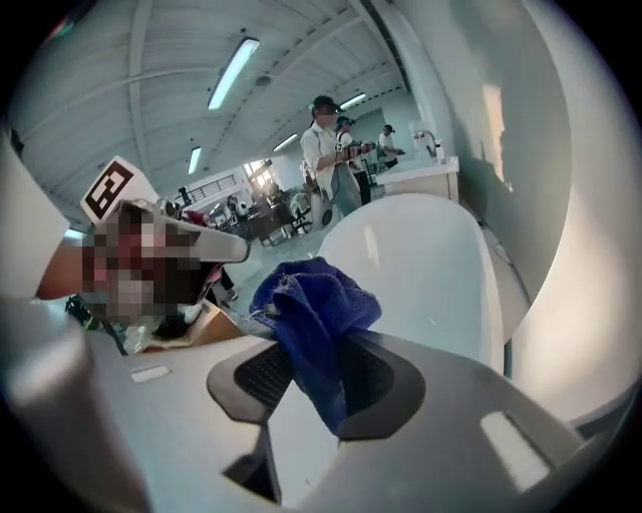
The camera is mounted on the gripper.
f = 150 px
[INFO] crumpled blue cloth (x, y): (313, 311)
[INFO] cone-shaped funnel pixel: not in frame
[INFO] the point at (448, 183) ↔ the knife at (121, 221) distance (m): not visible
